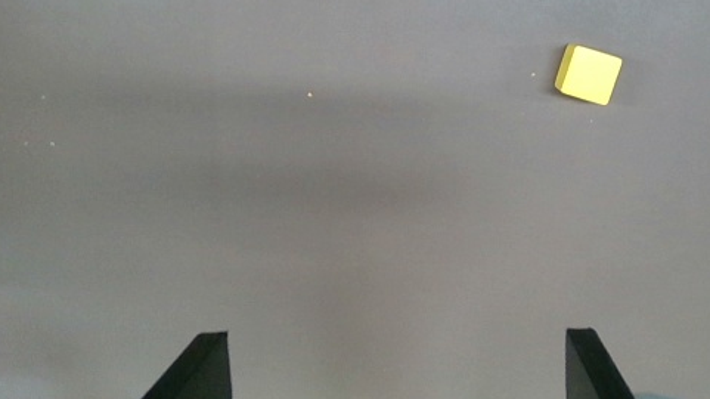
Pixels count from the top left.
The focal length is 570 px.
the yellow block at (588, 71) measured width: 5.6 cm
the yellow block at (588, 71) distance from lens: 57.9 cm
